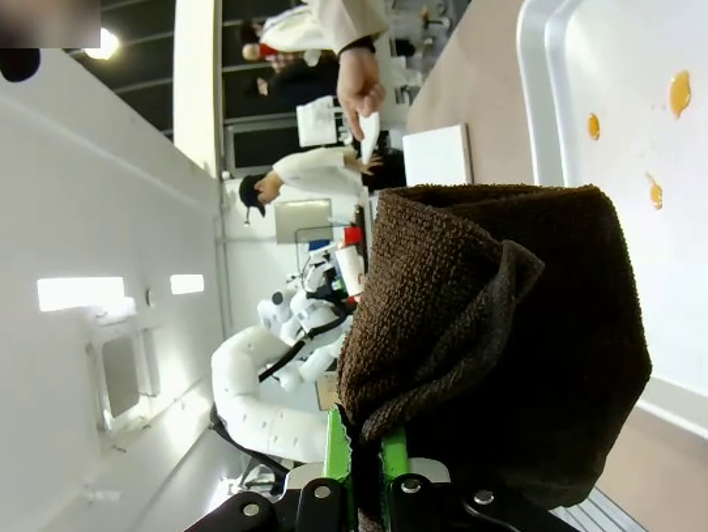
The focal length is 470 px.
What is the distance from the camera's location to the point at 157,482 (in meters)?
3.196

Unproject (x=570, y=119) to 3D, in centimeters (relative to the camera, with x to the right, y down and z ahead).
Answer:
(20.2, -13.9, 40.4)

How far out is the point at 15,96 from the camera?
6.507ft

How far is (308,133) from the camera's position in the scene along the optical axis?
16.660ft

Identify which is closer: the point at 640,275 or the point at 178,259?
the point at 640,275

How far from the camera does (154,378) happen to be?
353.6 centimetres

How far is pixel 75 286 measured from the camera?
8.404ft

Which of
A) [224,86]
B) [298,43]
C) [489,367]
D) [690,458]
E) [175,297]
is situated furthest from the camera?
[224,86]

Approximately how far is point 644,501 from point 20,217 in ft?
8.784

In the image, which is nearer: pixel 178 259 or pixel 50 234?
pixel 50 234

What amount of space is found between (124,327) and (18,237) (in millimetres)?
1275

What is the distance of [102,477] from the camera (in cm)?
245.5

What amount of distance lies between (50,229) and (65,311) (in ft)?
1.595

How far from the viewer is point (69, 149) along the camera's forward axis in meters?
2.582

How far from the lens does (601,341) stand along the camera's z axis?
0.130 m

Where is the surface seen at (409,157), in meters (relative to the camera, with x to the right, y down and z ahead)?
(0.094, -0.185, 0.797)

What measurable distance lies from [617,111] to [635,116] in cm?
2.6
